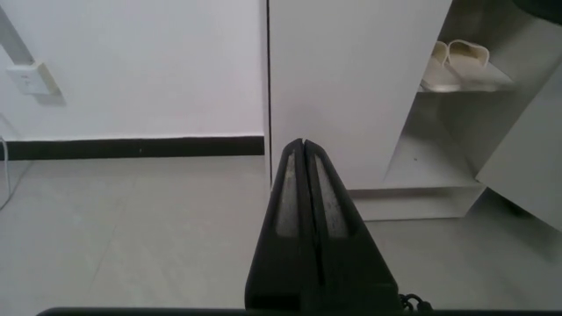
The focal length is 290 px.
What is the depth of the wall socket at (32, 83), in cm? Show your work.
Actual size: about 8.1 cm
Opposite edges: (30, 65), (34, 94)
Size in the image = sqrt((34 - 30)^2 + (94 - 65)^2) = 29 px
Depth = focal length * actual size / size in the image = 290 * 8.1 / 29 = 81.0 cm
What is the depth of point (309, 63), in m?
0.472
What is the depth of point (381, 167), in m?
0.661
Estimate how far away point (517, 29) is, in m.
0.620
